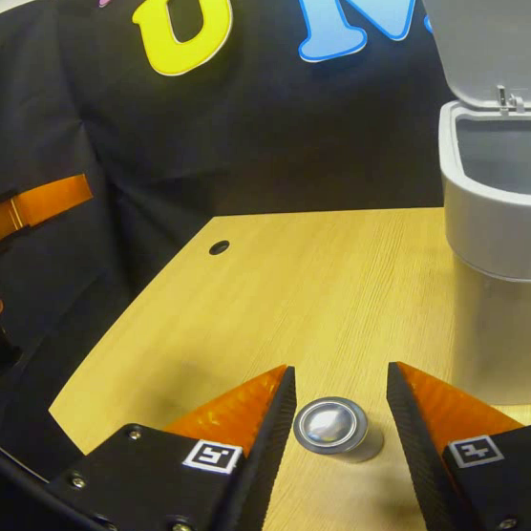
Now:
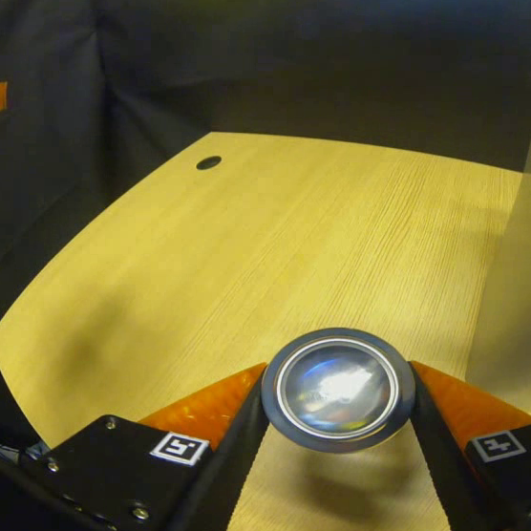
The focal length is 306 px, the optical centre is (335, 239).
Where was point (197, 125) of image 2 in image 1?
[200, 212]
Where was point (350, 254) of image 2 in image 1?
[349, 309]
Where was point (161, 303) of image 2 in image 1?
[205, 369]
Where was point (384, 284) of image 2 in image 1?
[378, 329]
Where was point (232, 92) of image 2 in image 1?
[224, 180]
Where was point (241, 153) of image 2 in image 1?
[245, 235]
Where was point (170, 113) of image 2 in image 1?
[174, 203]
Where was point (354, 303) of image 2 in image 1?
[357, 347]
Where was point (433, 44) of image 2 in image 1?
[379, 114]
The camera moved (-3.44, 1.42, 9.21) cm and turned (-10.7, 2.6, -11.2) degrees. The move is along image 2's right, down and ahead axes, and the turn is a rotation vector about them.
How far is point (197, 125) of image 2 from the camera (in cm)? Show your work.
In image 1: (200, 212)
Lens distortion: too large to triangulate
Estimated depth ≈ 68.2 cm
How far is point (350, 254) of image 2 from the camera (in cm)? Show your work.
In image 1: (349, 309)
Lens distortion: too large to triangulate
Estimated depth ≈ 37.6 cm
